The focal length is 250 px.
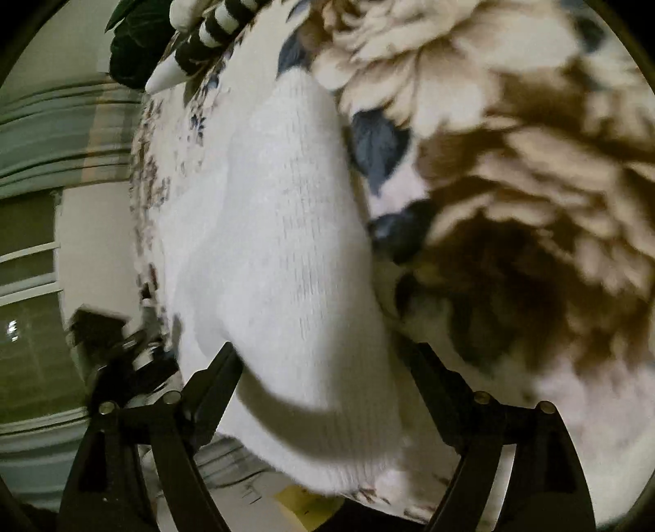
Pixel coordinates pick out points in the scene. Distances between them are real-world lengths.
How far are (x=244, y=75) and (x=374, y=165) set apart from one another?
20.6 cm

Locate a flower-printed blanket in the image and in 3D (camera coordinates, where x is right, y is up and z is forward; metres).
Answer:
(511, 184), at (0.069, 0.034, 0.071)

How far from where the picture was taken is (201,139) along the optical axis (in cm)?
27.3

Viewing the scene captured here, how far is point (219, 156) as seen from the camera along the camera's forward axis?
239 mm

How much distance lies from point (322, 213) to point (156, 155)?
65.7 centimetres

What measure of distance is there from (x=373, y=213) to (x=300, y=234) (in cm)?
3.9

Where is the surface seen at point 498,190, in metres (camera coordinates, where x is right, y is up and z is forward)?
(0.065, 0.032, 0.075)

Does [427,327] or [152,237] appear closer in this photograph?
[427,327]

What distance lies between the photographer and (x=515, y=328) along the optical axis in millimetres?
81

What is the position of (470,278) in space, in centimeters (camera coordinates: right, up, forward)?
(5.9, -0.1, 9.1)

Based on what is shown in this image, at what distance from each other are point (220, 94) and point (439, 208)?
0.293 m

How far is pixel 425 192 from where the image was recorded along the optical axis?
0.098 m

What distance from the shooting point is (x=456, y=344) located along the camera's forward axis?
0.101m

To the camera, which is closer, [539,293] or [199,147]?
[539,293]

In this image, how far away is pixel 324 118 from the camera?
4.19 inches

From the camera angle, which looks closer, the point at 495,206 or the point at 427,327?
the point at 495,206

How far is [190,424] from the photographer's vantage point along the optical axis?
0.061m

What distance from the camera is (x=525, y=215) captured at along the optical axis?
0.228 ft

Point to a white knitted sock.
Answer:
[286, 254]
